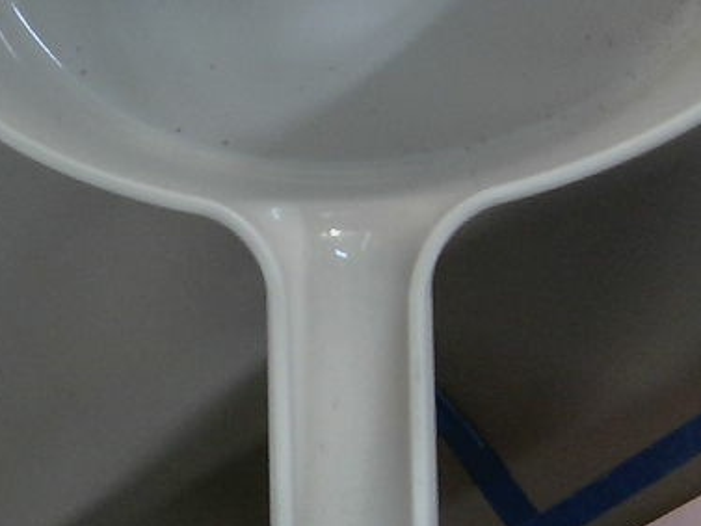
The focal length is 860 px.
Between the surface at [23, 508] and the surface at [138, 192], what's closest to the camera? The surface at [138, 192], it seems.
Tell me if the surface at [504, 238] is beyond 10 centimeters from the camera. Yes
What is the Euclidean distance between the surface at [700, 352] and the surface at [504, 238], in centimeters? Approximately 6.0 centimeters.
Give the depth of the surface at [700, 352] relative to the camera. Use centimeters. Close to 23.7 centimeters.
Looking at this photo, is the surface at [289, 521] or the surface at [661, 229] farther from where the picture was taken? The more distant is the surface at [661, 229].
